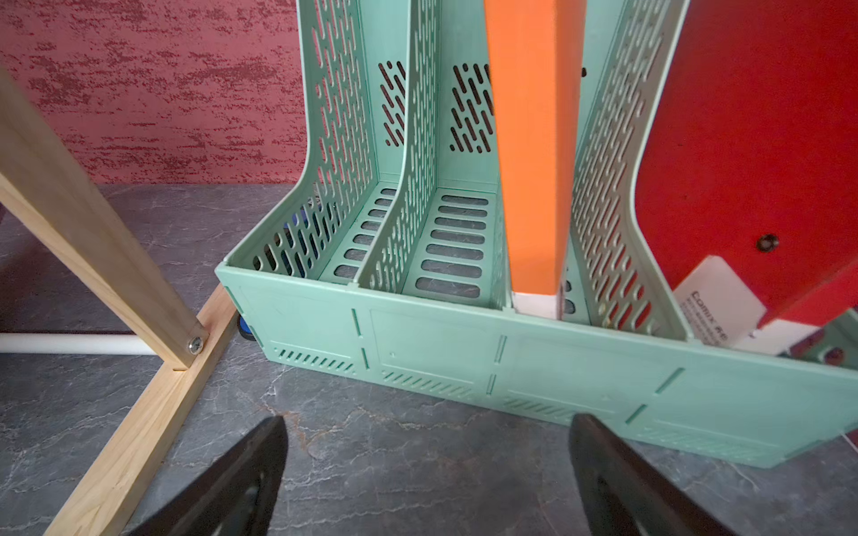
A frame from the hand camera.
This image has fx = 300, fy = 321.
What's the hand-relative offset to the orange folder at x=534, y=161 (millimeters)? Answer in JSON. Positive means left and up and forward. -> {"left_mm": -37, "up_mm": 71, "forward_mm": 46}
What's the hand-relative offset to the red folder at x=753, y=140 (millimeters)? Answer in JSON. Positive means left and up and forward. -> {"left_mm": -162, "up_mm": 72, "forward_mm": 98}
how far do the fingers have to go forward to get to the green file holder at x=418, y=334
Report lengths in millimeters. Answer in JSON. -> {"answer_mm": 69}
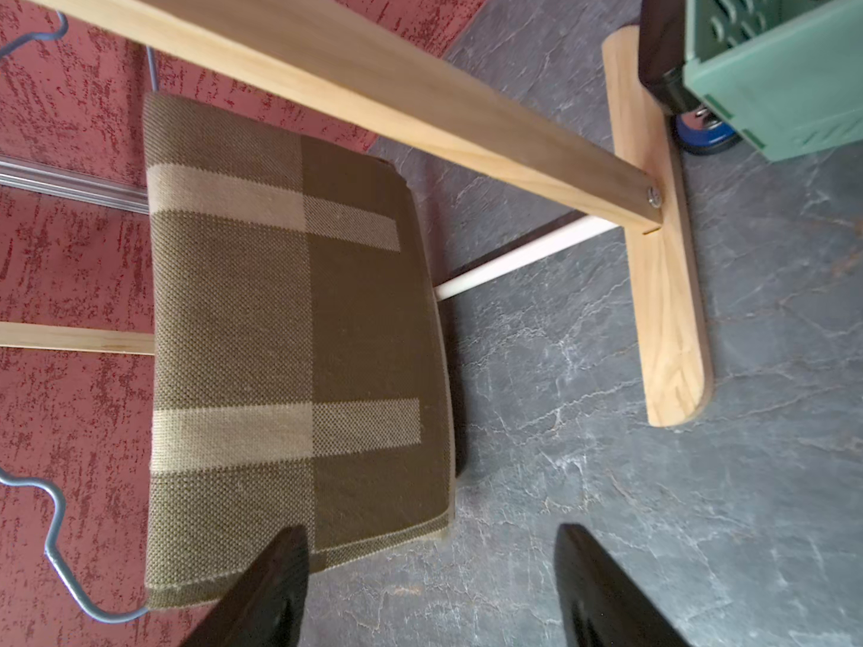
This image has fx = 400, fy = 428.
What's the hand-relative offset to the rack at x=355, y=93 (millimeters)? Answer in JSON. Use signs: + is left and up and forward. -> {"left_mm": 22, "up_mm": 92, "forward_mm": 72}
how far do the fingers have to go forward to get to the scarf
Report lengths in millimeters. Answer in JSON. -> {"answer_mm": 155}
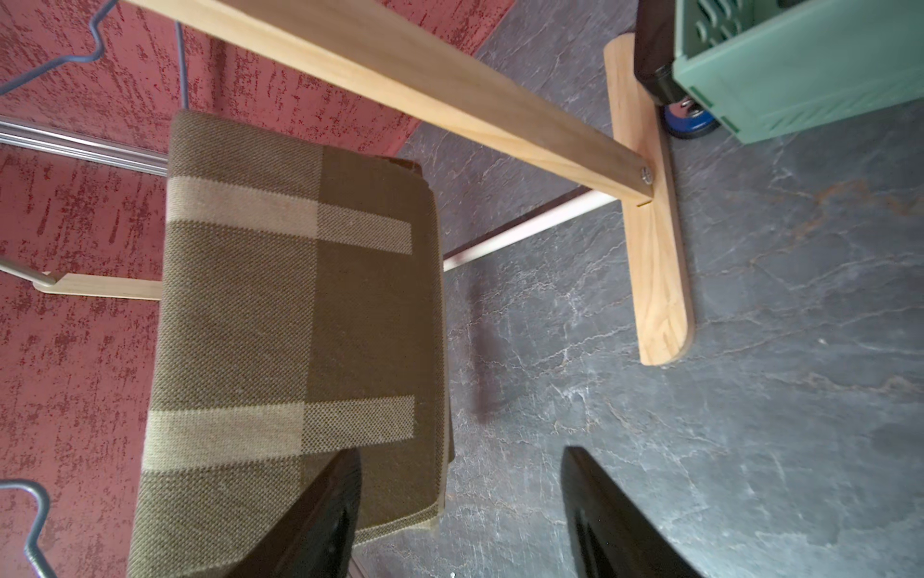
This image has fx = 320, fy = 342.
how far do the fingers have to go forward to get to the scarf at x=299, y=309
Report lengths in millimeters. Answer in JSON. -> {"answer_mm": 124}
